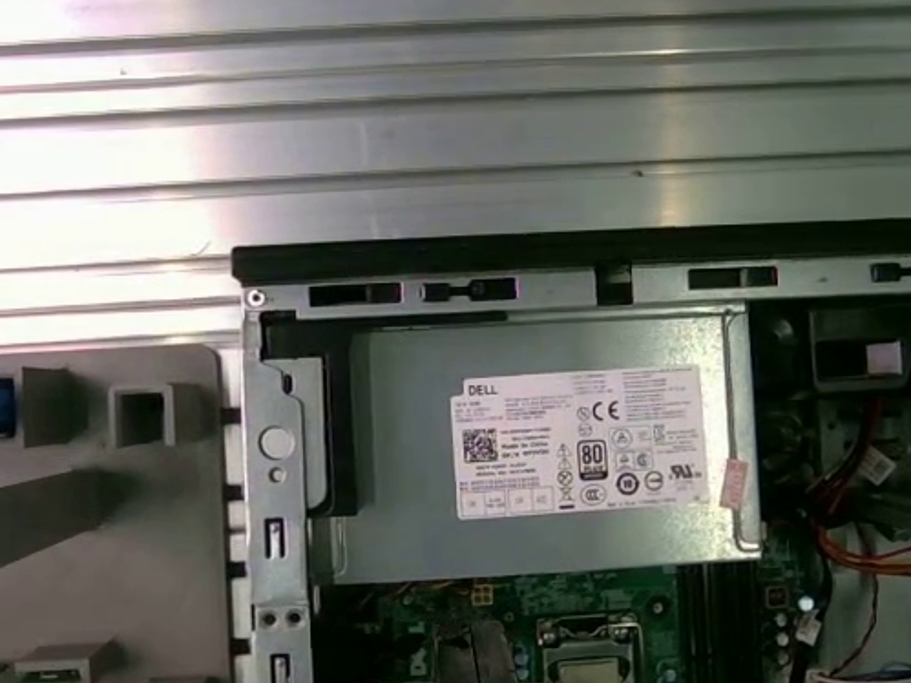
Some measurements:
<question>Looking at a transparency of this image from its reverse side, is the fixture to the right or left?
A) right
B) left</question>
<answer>A</answer>
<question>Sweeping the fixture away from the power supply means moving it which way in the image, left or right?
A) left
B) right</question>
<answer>A</answer>
